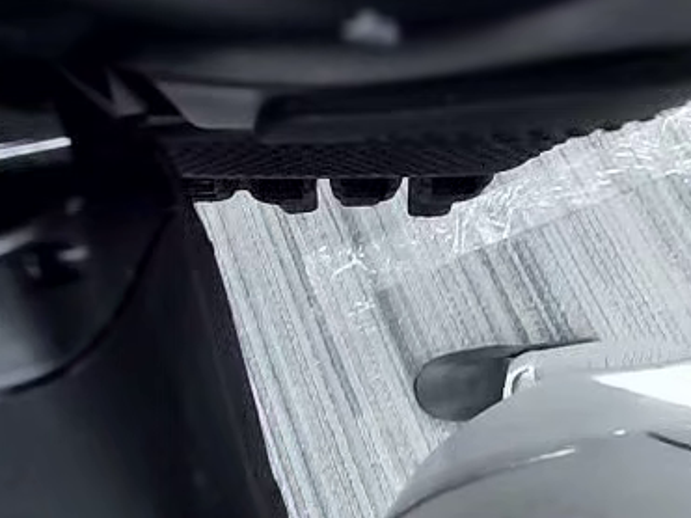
[request] So how far away from us is point (639, 304) in this picture, in centimetres?
[reply] 56cm.
[request] So how far away from us is point (224, 125) in this picture, in centimetres?
[reply] 6cm.
[request] So how far away from us is point (466, 136) in this picture, in centimetres?
[reply] 8cm.
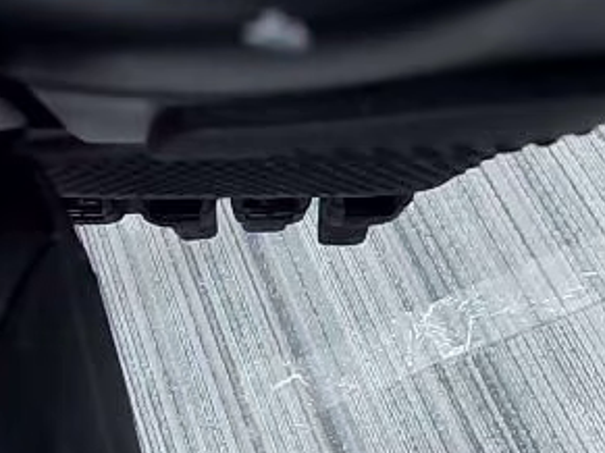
[request] So how far away from us is point (240, 333) in this picture, in centimetres?
[reply] 61cm.
[request] So how far away from us is point (225, 123) in this picture, in centimetres?
[reply] 7cm.
[request] So how far away from us is point (481, 111) in this picture, in centimetres?
[reply] 7cm.
